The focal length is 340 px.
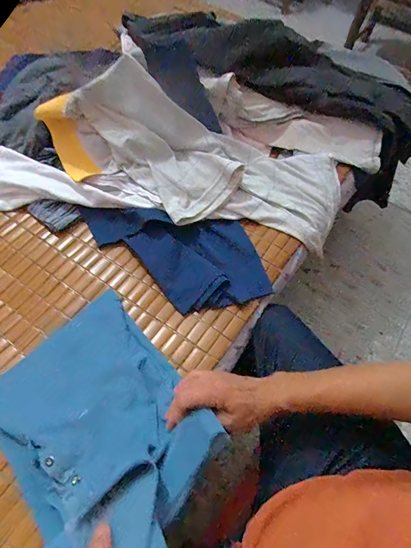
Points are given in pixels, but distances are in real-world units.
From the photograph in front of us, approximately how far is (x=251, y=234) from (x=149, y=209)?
19.5 centimetres

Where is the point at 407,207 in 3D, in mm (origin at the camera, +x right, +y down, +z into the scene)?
(751, -246, 1266)

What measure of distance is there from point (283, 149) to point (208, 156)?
0.629 feet

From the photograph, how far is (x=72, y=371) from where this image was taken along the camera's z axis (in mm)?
514

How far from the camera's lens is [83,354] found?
1.734 feet

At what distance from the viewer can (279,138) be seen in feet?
2.426

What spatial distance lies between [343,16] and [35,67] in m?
0.760

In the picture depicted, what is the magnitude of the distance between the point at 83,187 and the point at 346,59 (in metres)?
0.738

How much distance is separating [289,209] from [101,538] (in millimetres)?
574

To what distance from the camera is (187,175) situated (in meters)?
0.644

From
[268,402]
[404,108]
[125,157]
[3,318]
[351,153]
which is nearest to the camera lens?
[268,402]

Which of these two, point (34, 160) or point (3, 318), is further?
point (34, 160)

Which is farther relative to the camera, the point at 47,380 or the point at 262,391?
the point at 47,380

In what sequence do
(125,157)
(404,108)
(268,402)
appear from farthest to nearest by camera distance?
(404,108), (125,157), (268,402)

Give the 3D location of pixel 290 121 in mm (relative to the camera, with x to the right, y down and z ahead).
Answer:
(184, -329, 733)

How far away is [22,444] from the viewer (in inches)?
17.62

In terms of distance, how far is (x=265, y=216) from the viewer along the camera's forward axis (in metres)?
0.651

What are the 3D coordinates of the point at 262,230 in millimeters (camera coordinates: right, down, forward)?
(108, -83, 648)

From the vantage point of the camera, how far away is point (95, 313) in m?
0.563

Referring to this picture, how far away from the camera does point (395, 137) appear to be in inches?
35.84

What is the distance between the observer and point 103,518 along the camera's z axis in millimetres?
329

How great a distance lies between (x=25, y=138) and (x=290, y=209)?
558mm
